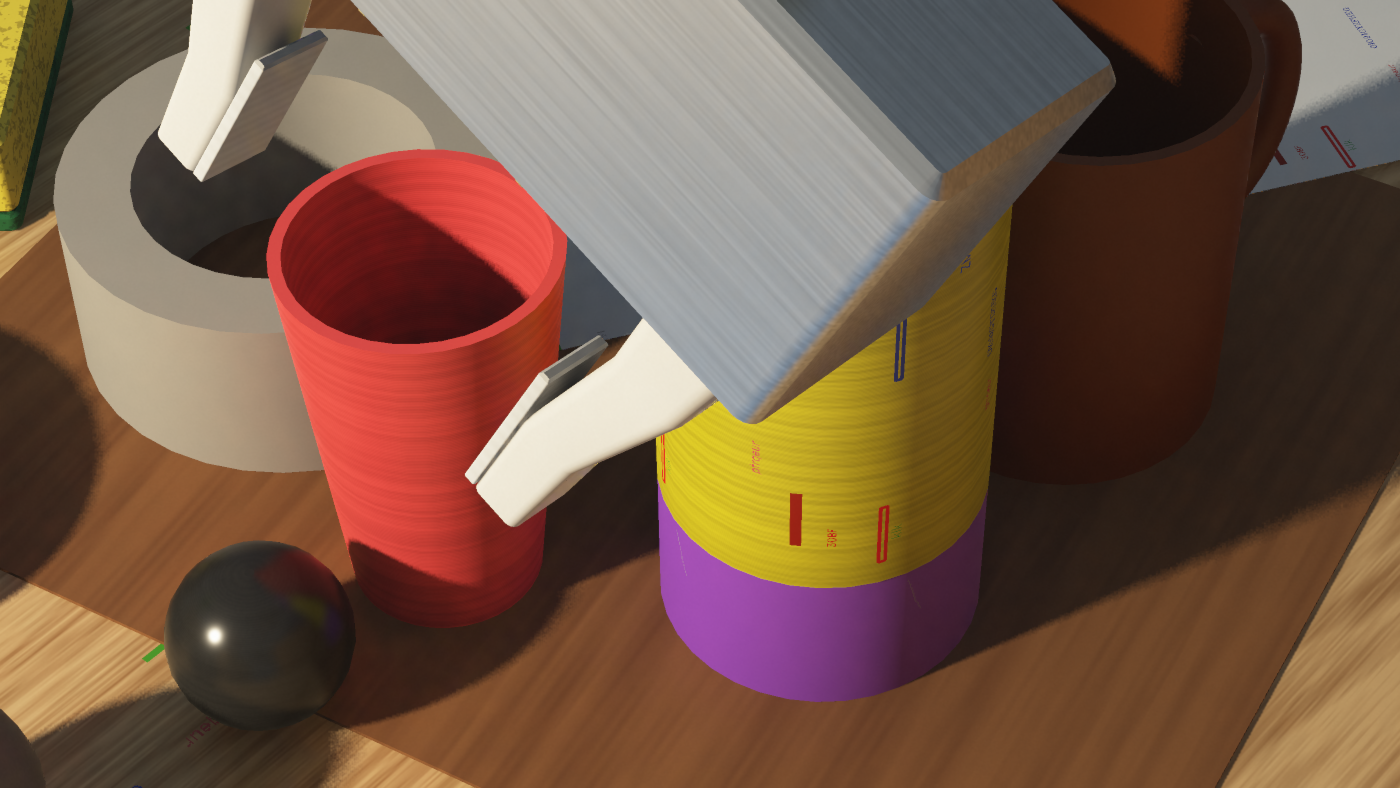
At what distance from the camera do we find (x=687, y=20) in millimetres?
401

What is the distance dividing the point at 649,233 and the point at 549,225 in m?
0.26

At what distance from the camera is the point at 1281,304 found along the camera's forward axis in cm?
79.9

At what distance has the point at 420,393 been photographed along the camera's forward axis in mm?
657

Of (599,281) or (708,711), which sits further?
(599,281)

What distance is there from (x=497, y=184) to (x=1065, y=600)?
167mm

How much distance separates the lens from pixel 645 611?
0.73 meters

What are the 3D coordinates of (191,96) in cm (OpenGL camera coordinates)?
(-8.1, 4.7, -49.3)

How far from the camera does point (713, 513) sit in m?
0.68

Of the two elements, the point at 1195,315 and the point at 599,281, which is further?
the point at 599,281

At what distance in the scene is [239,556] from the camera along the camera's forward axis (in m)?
0.69

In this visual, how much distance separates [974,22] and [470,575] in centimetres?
32.7

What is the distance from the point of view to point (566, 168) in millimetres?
425

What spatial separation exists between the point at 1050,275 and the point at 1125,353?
3.2 centimetres

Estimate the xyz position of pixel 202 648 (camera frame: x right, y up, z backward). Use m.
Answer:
(-0.109, -0.056, -0.678)

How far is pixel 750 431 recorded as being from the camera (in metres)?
0.65

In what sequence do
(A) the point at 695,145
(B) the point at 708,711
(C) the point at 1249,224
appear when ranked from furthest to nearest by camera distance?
(C) the point at 1249,224 > (B) the point at 708,711 > (A) the point at 695,145

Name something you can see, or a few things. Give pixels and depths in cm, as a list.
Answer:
- cup (423, 402): 66.0 cm
